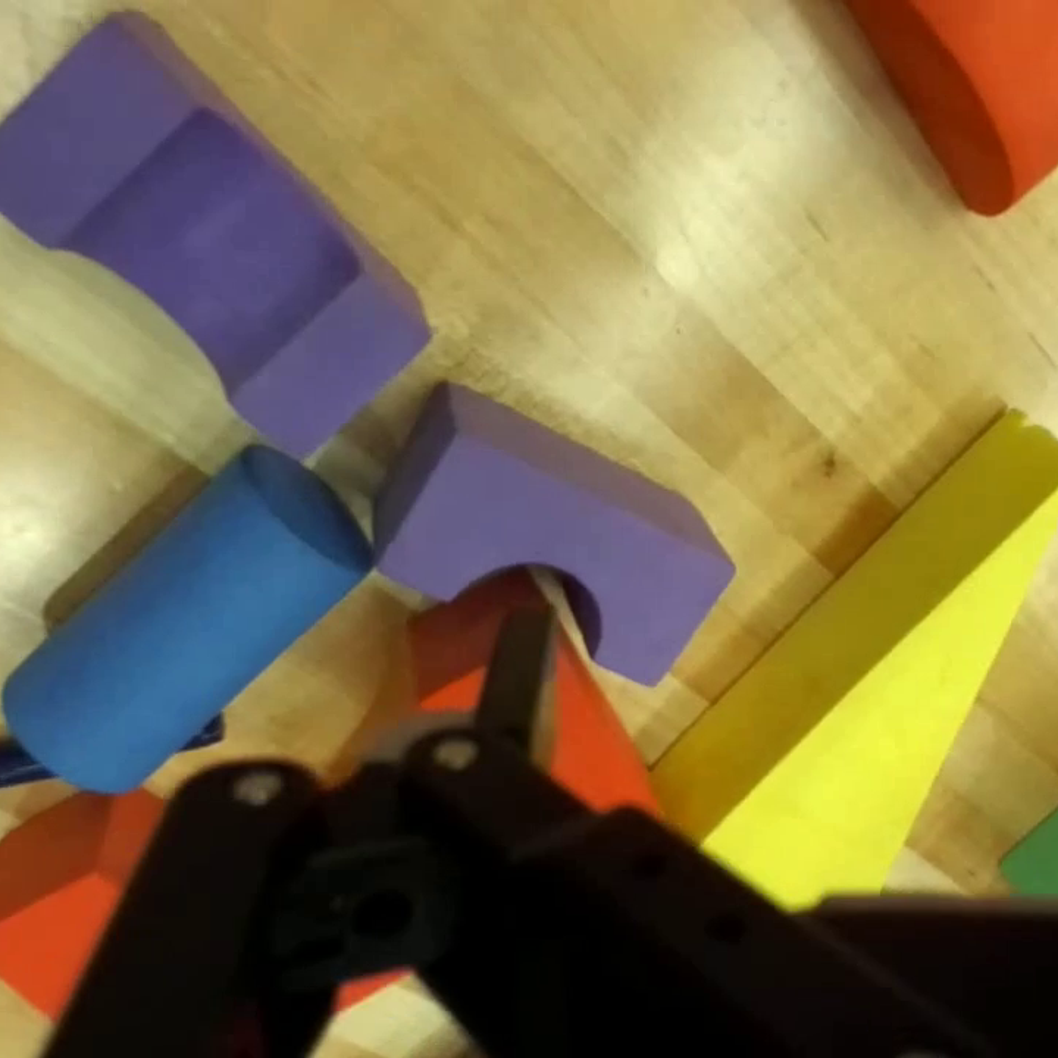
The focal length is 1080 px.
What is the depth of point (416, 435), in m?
0.247
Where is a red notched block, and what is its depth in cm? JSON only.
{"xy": [600, 736], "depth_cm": 26.1}
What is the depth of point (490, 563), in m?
0.234
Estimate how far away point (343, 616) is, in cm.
27.2
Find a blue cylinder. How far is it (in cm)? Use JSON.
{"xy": [188, 619], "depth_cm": 22.4}
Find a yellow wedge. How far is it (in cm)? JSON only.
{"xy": [894, 682], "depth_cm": 27.3}
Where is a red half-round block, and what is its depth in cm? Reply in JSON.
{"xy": [1016, 90], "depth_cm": 21.8}
